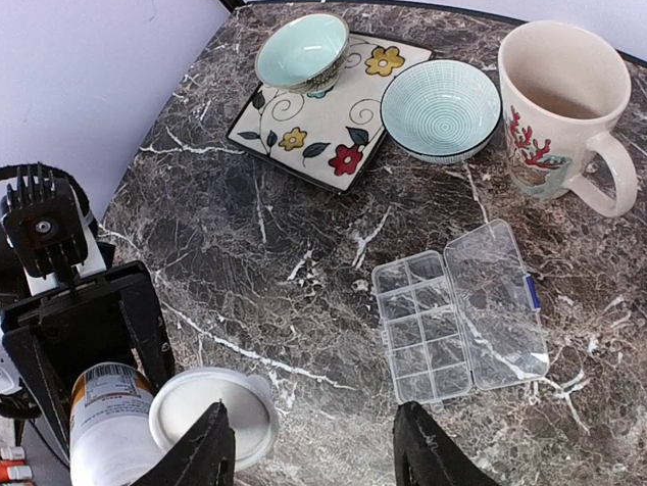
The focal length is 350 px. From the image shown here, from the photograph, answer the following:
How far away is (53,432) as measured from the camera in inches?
4.23

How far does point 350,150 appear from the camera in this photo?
14.26 inches

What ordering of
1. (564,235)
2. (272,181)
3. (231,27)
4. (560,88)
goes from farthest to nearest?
(231,27)
(272,181)
(564,235)
(560,88)

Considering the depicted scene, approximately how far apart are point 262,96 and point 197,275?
25.0cm

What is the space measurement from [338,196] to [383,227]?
0.06 m

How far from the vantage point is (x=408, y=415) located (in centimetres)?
8.5

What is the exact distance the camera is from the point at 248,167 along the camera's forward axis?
43.1cm

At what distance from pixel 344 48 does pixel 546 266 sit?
29.2 centimetres

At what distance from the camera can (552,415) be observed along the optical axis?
0.23 metres

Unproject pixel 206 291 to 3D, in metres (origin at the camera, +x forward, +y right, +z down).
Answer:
(0.403, -0.141, 0.059)

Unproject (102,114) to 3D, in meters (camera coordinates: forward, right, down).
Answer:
(0.507, -0.391, -0.229)

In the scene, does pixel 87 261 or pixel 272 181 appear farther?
pixel 272 181

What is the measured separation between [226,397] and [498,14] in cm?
51.0

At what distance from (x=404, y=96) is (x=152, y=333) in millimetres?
302

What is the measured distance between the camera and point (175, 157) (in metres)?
0.50

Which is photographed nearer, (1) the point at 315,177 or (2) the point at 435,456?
(2) the point at 435,456

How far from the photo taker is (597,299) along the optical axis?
9.31 inches

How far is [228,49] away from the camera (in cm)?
53.9

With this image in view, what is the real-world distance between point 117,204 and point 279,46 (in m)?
0.39

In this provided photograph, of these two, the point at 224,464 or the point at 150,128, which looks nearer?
the point at 224,464

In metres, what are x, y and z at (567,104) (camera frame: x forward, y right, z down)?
(0.224, 0.201, -0.113)

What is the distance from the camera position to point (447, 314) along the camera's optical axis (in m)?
0.29

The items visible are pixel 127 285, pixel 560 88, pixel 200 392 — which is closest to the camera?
pixel 200 392
